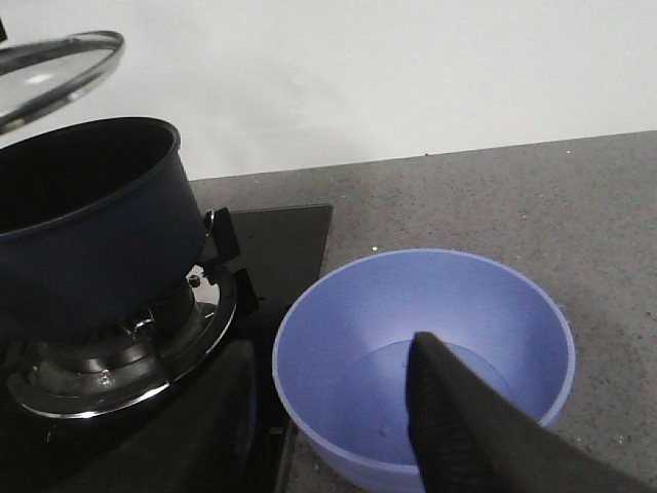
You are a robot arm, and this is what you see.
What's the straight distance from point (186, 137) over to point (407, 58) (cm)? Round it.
Somewhere around 27 cm.

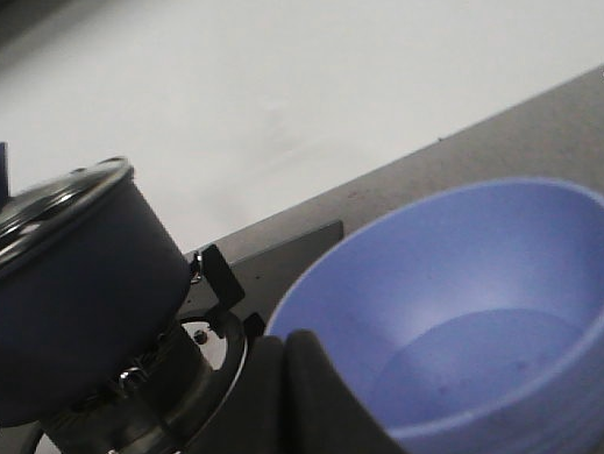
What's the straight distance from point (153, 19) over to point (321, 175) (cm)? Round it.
Somewhere around 23 cm.

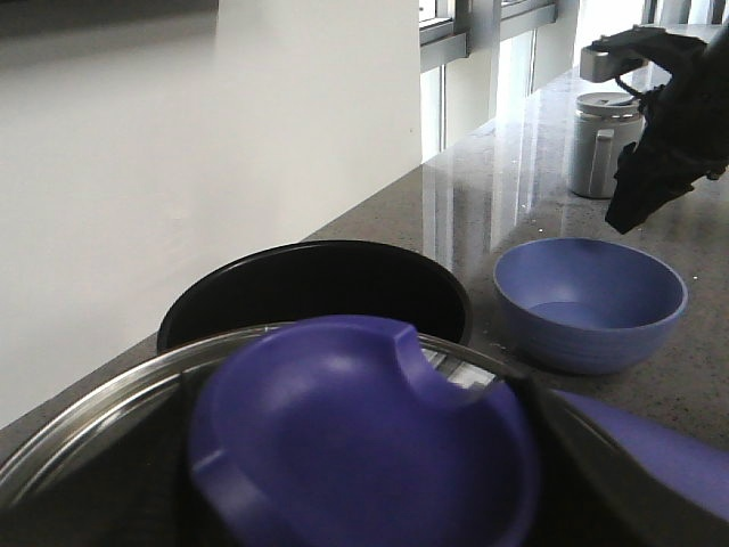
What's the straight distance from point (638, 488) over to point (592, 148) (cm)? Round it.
Somewhere around 73 cm.

